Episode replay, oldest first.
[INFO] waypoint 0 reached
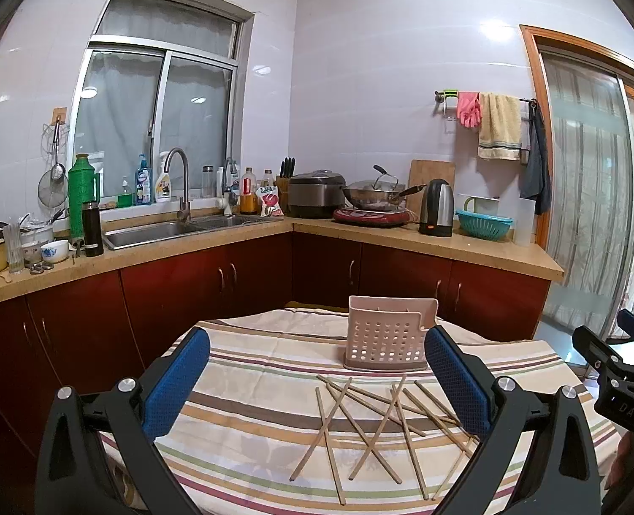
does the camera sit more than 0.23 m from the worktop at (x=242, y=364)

Yes

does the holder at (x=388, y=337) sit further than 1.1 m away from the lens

No

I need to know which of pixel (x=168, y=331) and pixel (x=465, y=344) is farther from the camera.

pixel (x=168, y=331)

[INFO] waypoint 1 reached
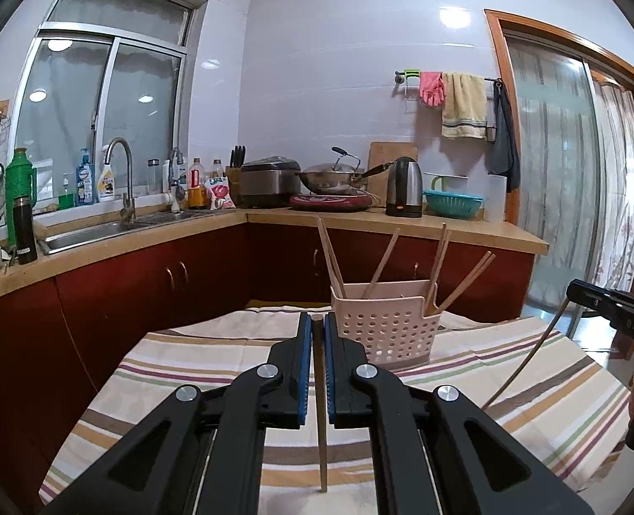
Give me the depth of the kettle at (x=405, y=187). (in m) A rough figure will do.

0.89

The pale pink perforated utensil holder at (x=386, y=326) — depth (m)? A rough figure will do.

0.38

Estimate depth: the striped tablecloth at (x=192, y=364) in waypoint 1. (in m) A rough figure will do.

0.40

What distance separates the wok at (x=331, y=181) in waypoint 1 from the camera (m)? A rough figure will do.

1.06

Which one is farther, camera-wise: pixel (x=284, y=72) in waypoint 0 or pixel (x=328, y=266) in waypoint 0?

pixel (x=284, y=72) in waypoint 0

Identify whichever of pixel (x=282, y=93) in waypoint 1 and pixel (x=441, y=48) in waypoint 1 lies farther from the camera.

pixel (x=282, y=93) in waypoint 1

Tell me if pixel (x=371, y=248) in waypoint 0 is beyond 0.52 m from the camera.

Yes

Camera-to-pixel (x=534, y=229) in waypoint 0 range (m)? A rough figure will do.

0.98

